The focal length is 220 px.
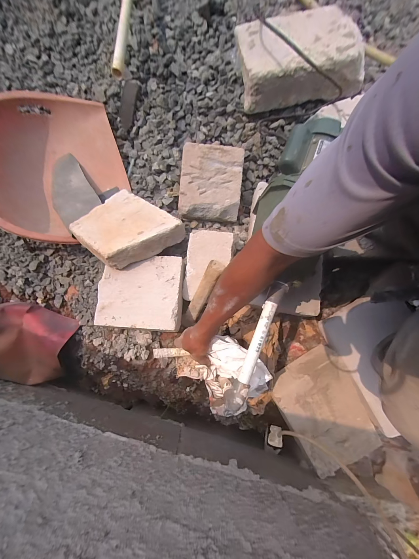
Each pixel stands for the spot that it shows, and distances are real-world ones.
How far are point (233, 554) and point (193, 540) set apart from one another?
58 mm

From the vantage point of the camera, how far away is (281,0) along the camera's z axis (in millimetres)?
652

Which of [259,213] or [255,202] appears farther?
[255,202]

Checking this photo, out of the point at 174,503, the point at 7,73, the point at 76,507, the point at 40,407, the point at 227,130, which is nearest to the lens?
the point at 76,507

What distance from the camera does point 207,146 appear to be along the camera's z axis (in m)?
0.58

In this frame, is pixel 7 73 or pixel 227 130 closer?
pixel 227 130

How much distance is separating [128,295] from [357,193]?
0.51 meters

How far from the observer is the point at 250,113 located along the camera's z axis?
1.969 ft

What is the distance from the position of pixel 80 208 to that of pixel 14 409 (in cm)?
50.8

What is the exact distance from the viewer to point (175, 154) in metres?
0.64

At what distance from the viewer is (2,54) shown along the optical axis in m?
0.70

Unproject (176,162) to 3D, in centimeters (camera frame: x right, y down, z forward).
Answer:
(-10.0, -34.6, 64.4)

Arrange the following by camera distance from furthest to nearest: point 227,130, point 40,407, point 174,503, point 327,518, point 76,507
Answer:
point 227,130 > point 40,407 > point 327,518 > point 174,503 > point 76,507

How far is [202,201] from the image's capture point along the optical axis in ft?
1.96

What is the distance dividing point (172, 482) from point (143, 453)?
9.9 centimetres

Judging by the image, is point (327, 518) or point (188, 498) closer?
point (188, 498)

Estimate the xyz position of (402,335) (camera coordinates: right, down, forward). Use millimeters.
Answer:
(268, 77, 315)

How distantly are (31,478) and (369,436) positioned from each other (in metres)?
0.75

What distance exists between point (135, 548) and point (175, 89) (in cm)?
96.2

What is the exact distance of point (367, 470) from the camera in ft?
2.10

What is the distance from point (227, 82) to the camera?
616mm

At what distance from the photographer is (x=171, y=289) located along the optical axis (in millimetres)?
559

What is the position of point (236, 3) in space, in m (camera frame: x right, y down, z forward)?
(0.078, -0.810, 0.639)
